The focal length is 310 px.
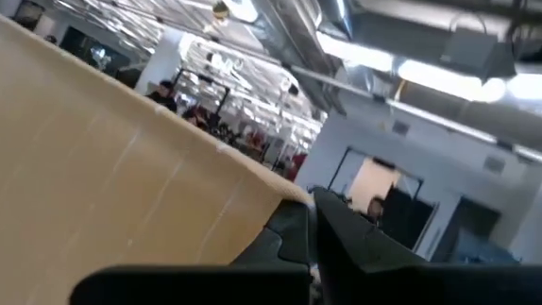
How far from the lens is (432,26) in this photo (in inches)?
109.62

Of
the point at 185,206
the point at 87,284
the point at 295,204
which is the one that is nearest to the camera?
the point at 87,284

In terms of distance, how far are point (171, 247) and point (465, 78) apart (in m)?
3.155

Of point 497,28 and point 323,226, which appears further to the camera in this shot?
point 497,28

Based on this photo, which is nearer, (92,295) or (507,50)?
(92,295)

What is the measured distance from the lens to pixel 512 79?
2.420 meters

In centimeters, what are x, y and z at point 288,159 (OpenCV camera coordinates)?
(25.9, 9.6, 447.7)

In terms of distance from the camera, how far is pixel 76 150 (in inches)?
5.58

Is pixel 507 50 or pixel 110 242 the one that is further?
pixel 507 50

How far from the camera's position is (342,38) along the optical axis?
316.4 cm

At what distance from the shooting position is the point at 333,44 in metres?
3.362

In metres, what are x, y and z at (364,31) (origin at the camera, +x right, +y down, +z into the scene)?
(0.942, -1.221, 3.063)

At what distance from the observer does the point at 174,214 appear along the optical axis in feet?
0.416

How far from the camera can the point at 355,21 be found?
3.099 m

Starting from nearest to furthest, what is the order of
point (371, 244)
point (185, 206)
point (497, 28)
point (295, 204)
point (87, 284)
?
point (87, 284) → point (371, 244) → point (295, 204) → point (185, 206) → point (497, 28)

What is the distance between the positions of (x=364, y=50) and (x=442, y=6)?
79.9 cm

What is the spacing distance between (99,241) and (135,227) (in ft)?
0.059

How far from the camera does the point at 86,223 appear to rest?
13.5 cm

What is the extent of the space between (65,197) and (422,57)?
315.0 centimetres

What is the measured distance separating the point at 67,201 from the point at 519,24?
3055mm

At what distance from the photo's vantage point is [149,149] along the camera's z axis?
13.5 cm

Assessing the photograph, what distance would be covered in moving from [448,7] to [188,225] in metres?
3.021

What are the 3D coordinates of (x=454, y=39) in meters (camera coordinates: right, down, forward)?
(1.555, -0.958, 2.540)
